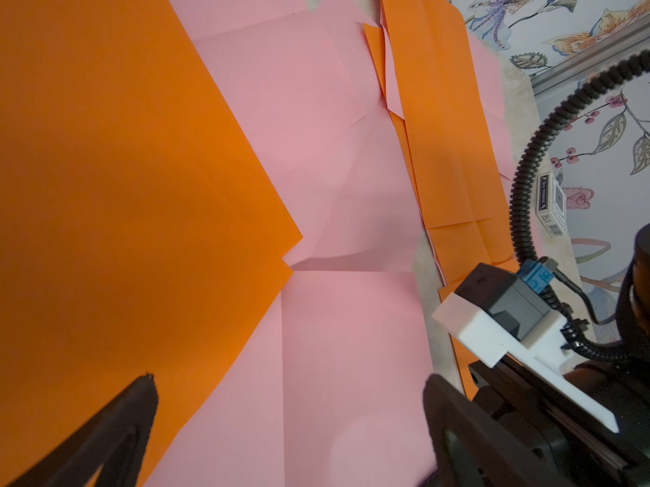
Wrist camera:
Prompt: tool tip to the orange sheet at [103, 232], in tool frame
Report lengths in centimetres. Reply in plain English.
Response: 9.3 centimetres left, 2.9 centimetres up and 6.0 centimetres forward from the fingertips.

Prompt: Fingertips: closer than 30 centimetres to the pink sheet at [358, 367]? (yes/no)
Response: yes

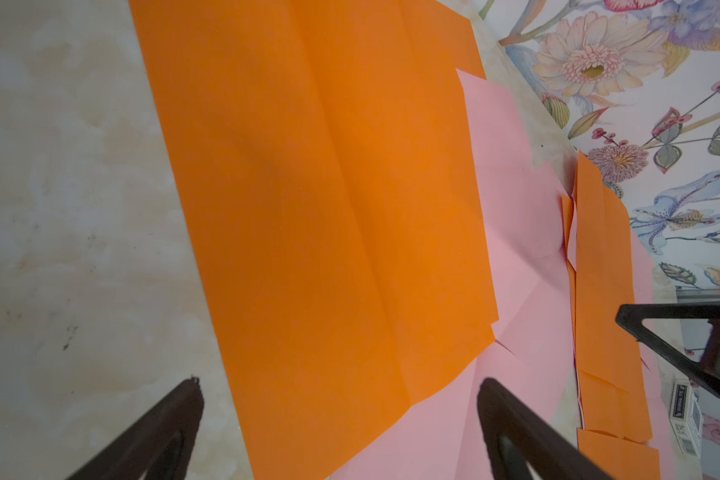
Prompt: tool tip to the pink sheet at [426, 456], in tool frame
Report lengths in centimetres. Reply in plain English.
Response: 6.0 centimetres right, 12.8 centimetres down and 4.8 centimetres forward from the fingertips.

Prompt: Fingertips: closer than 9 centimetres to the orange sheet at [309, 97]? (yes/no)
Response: no

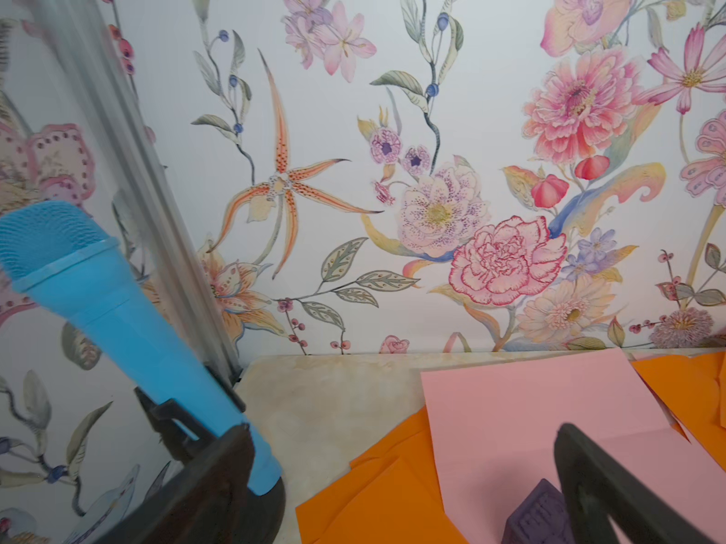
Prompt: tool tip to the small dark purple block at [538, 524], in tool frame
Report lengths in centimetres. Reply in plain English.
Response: 11.2 centimetres right, 20.6 centimetres down and 7.7 centimetres forward from the fingertips.

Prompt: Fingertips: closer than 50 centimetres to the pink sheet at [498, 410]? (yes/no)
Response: yes

